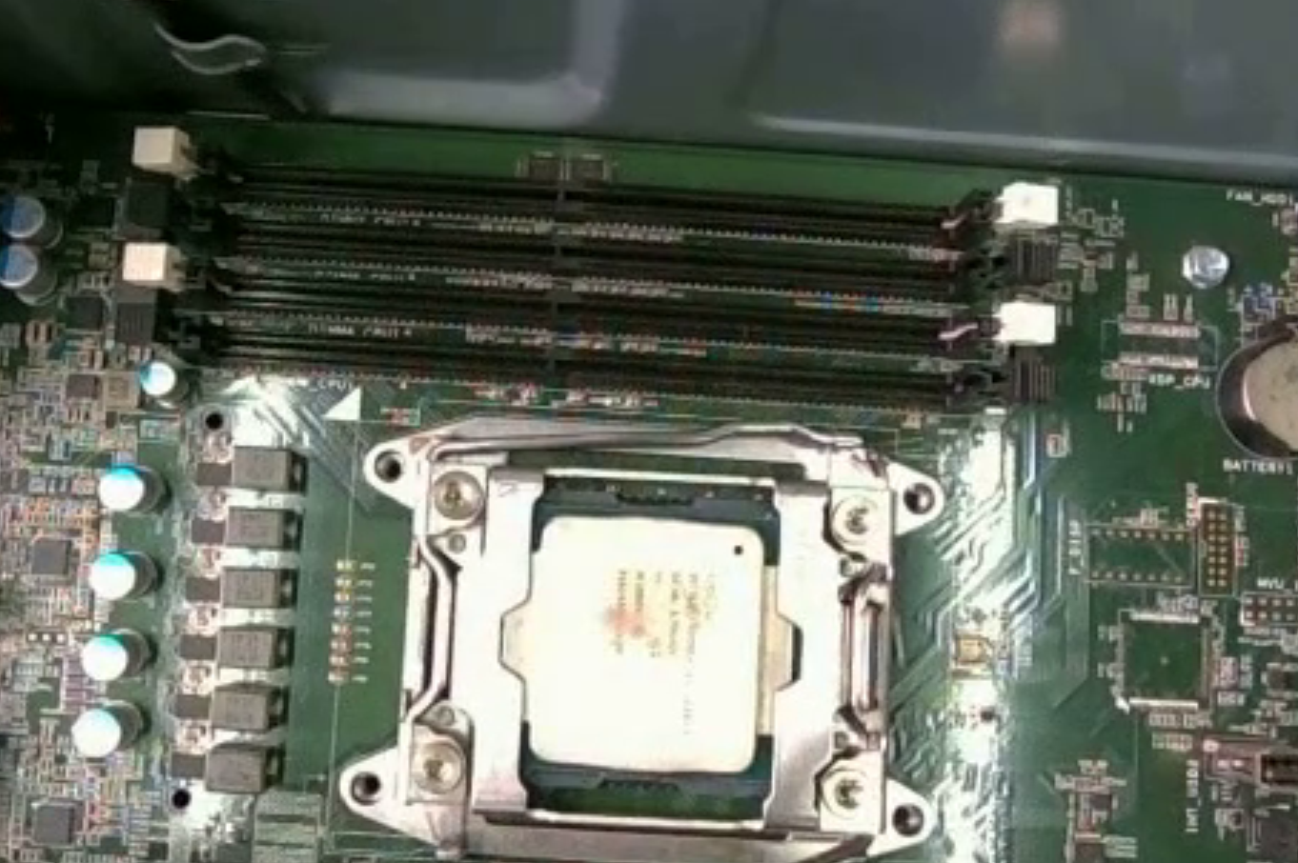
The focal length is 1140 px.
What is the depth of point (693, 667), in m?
0.191
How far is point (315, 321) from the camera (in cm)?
20.3
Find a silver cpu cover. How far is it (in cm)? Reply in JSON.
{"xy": [644, 638], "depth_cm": 19.2}
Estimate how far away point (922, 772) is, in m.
0.198
